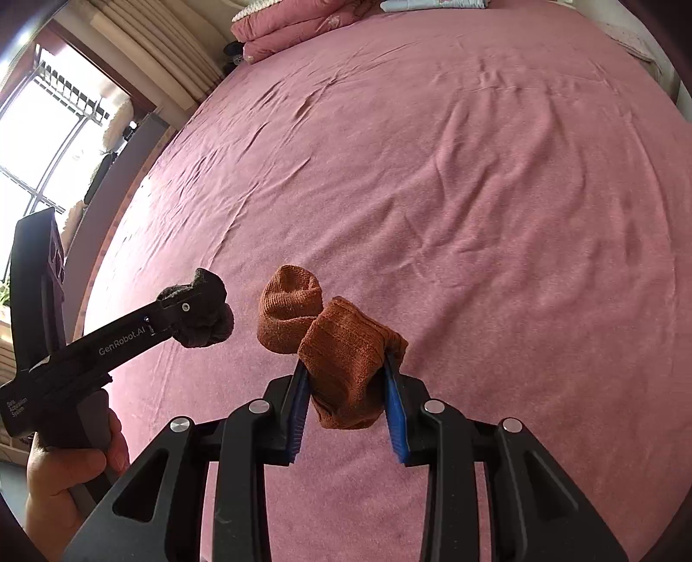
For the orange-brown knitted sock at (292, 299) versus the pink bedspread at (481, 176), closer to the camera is the orange-brown knitted sock.
